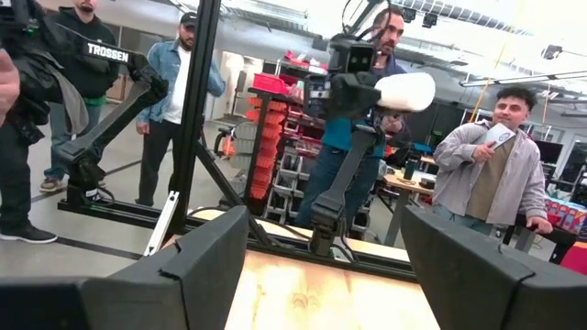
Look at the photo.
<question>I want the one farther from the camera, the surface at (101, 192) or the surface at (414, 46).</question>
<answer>The surface at (414, 46).</answer>
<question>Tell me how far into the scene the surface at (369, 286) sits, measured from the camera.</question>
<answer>Roughly 67.1 cm.</answer>
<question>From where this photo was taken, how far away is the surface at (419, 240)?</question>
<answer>Roughly 9.1 cm.</answer>
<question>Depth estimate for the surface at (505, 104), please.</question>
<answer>Roughly 166.2 cm.</answer>
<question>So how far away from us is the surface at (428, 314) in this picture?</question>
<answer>Roughly 61.3 cm.</answer>
